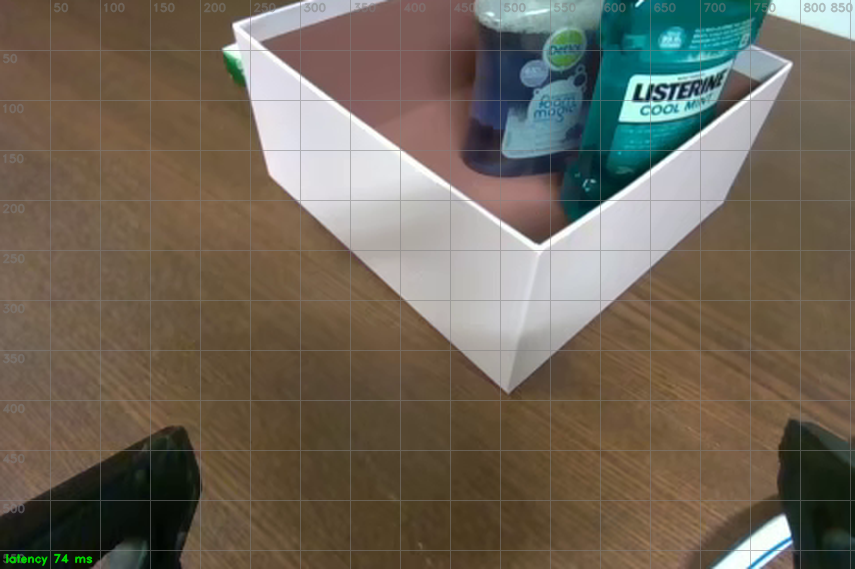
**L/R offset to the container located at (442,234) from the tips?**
1.3 cm to the left.

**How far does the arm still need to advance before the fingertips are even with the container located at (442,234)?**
Roughly 12.9 cm.

